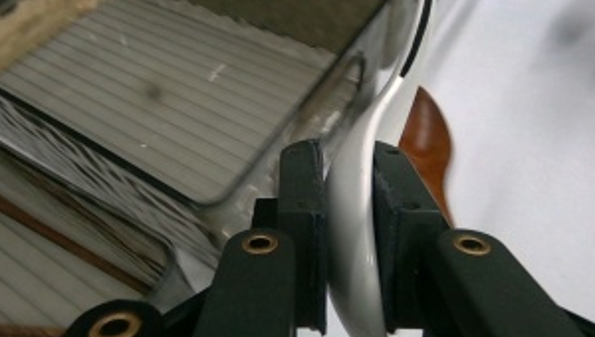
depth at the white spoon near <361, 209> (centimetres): 8.8
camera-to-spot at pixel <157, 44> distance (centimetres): 31.3
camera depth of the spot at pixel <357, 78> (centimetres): 22.5
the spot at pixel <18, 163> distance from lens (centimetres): 25.5
